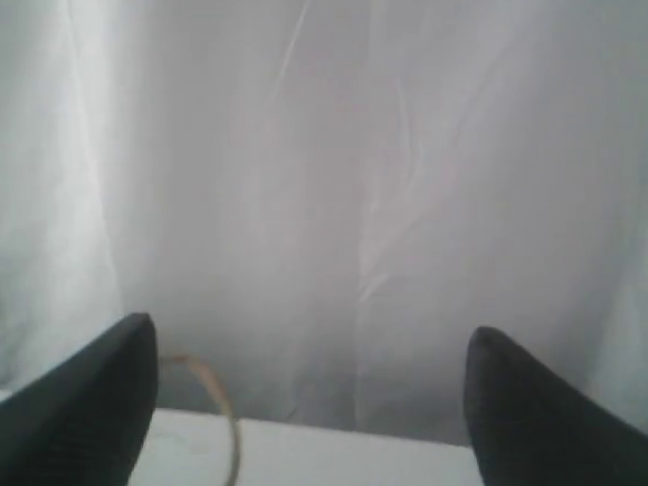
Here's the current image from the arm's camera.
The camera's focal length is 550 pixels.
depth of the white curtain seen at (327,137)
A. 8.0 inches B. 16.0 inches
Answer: B.
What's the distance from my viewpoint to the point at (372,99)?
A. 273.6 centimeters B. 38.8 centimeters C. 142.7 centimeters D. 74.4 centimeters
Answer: B.
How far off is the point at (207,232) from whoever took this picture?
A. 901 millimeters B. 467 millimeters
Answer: B.
